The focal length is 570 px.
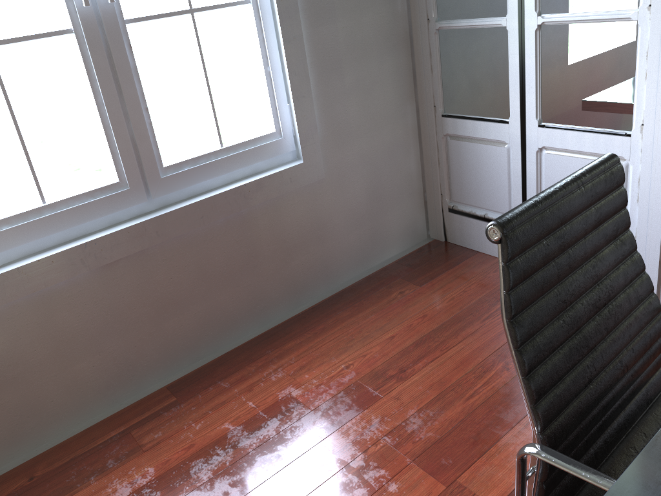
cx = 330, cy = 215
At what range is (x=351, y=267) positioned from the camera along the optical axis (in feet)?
9.78

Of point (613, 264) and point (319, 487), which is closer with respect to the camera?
point (613, 264)

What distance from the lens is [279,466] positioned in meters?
1.88

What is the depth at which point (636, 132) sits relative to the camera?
218cm

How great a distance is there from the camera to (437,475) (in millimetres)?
1751

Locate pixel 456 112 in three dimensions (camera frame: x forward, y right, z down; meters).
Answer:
(2.86, 0.63, -0.52)

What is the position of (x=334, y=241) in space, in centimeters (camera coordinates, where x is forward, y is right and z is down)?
(287, 2, 13)

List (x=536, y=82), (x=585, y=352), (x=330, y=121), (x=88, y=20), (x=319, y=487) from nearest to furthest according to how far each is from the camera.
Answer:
(x=585, y=352) → (x=319, y=487) → (x=88, y=20) → (x=536, y=82) → (x=330, y=121)

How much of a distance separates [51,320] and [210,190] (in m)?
0.79

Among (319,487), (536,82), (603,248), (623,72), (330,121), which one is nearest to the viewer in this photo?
(603,248)

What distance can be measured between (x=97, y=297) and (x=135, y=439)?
1.78ft

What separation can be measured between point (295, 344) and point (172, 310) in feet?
1.79

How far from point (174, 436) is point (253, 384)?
0.35 meters

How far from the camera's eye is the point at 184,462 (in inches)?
77.0

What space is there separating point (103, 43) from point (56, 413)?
1.39 m

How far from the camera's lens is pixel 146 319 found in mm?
2318

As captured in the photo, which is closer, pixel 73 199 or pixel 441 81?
pixel 73 199

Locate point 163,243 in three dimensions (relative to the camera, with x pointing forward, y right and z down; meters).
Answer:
(2.29, -0.67, 0.11)

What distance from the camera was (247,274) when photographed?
2.58 m

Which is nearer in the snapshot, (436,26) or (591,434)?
(591,434)

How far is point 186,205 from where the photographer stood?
7.62 feet

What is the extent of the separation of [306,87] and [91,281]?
121 cm

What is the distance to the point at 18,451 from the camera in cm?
211
